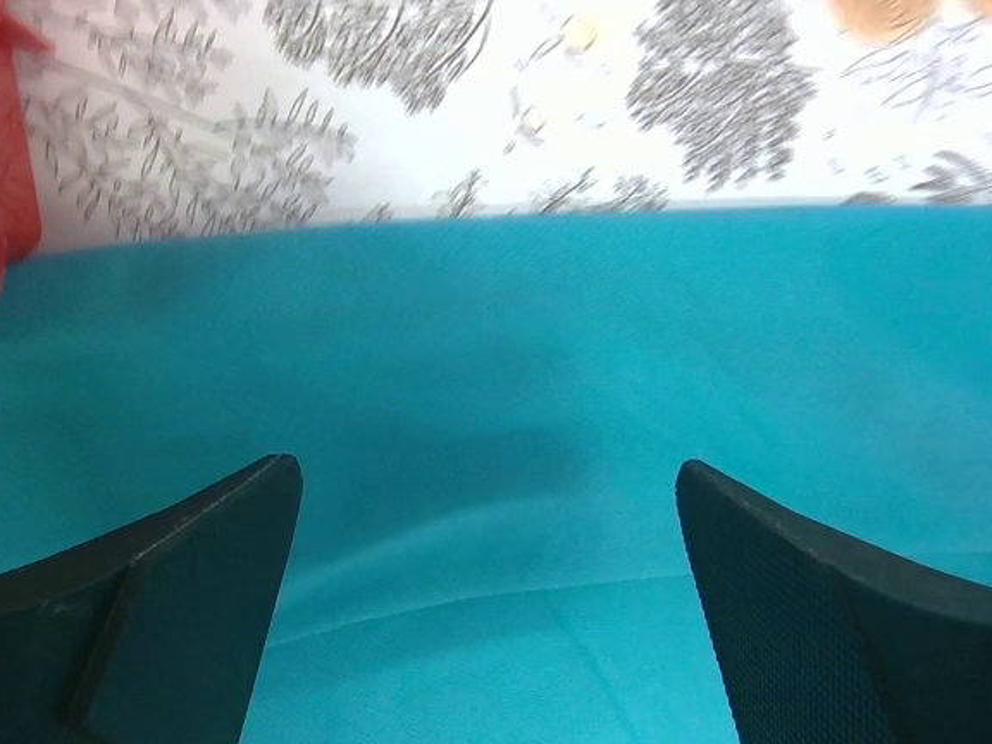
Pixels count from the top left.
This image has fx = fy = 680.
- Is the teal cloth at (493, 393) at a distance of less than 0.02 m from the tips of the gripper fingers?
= Nope.
